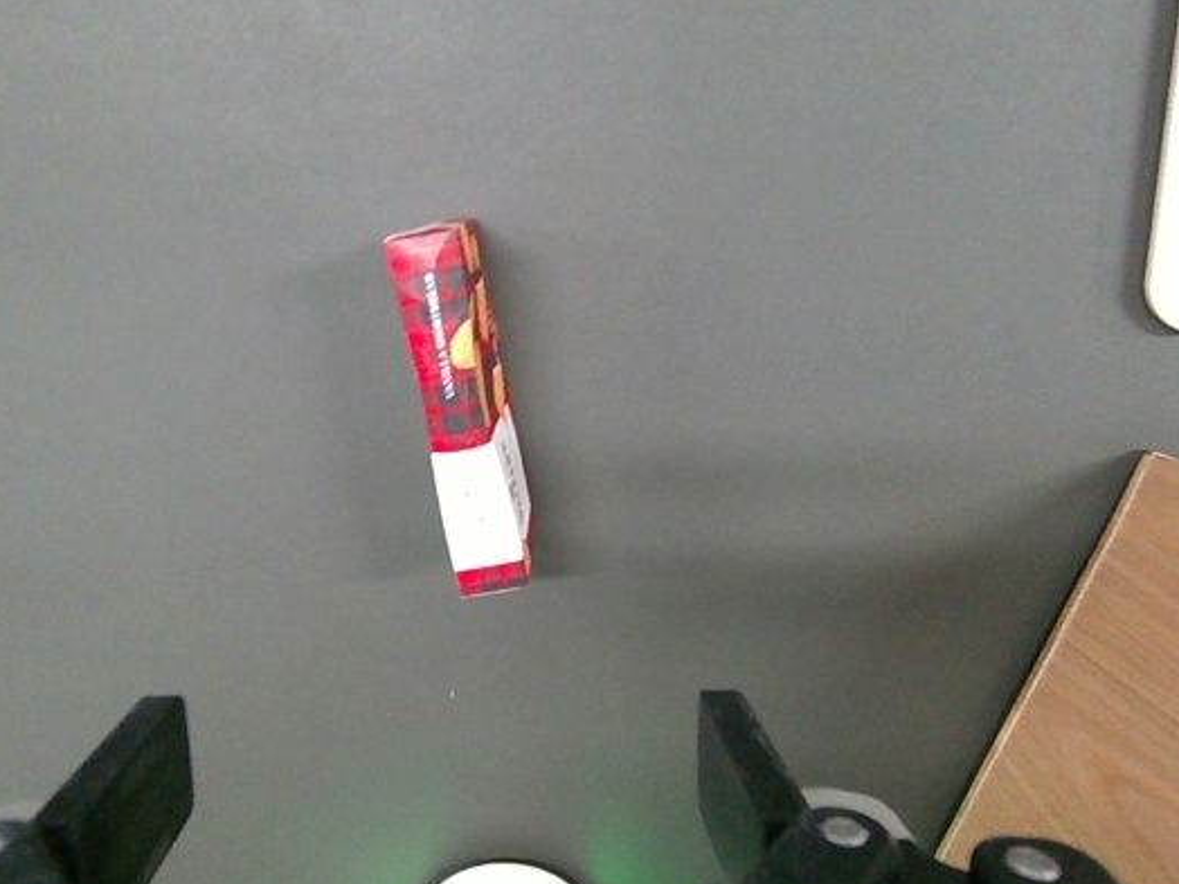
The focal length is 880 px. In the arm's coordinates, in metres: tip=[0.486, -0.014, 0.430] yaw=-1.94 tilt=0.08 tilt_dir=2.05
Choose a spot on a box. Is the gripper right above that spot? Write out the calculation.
Box: at (437, 271)
Where the gripper would land: (512, 354)
Offset right in the image ≈ -0.036 m
Offset up in the image ≈ 0.061 m
Image right, in the arm's axes = (cos(yaw), sin(yaw)) = (cos(-1.94), sin(-1.94)) = (-0.361, -0.933)
Image up, in the arm's axes = (-sin(yaw), cos(yaw)) = (0.933, -0.361)
Move = offset right × image right + offset up × image up = -0.036 × (-0.361, -0.933) + 0.061 × (0.933, -0.361) = (0.070, 0.012) m
Goal = tip + move = (0.486, -0.014) + (0.070, 0.012) = (0.556, -0.002) m
Length of the move = √(0.070² + 0.012²) = 0.071 m
Lined up (within 0.02 m)? 0.071 ≥ 0.02, so no
